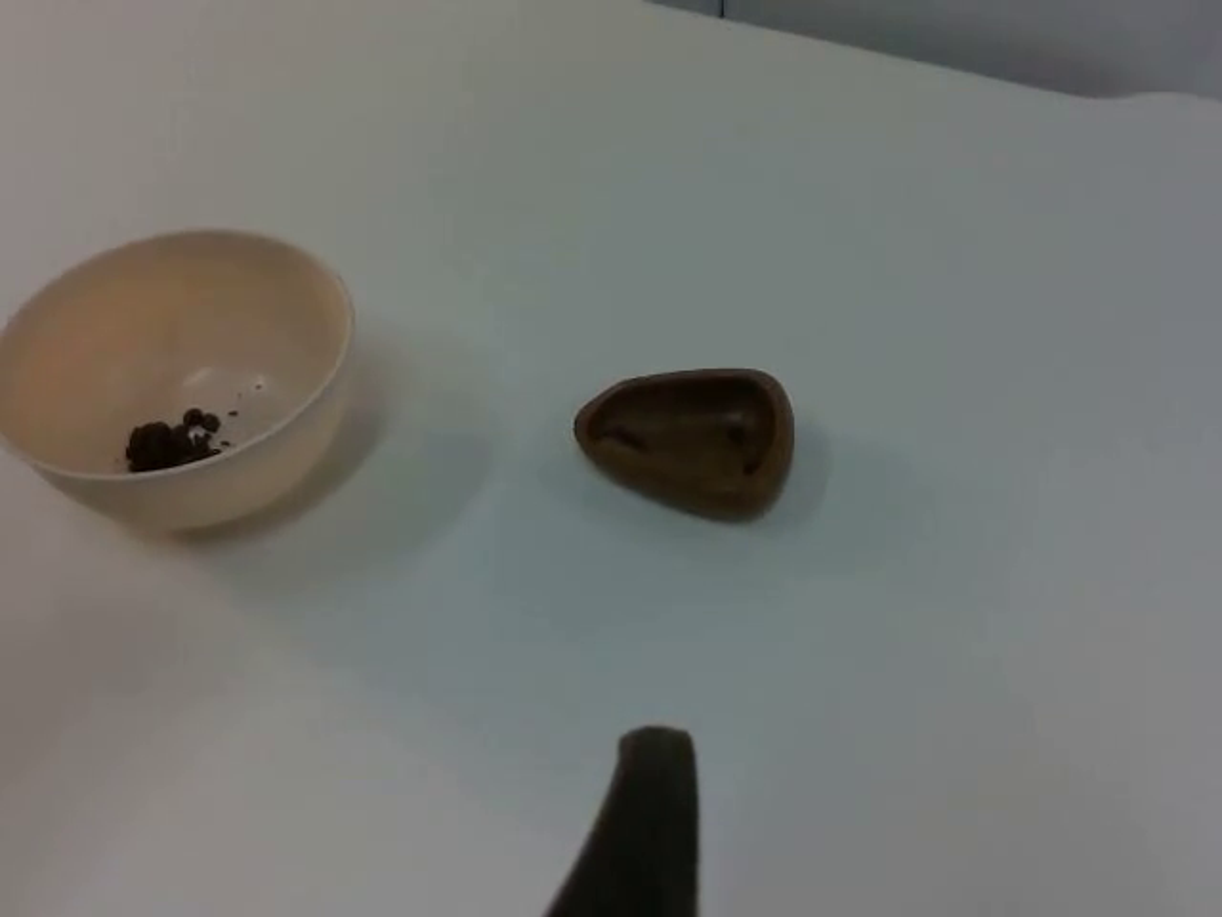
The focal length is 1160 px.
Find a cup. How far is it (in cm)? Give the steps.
Pixel: (690, 438)
Edge pixels: (579, 445), (793, 445)
Apparent span = 793 − 579 = 214 px
Real span ≈ 9.2 cm
Distance from the camera = focal length × real span ÷ apparent span = 1160 × 9.2 ÷ 214 = 49.9 cm
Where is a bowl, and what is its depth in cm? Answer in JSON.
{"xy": [174, 373], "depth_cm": 54.4}
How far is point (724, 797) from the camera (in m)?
0.414
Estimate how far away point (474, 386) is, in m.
0.553
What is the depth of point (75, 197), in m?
0.660
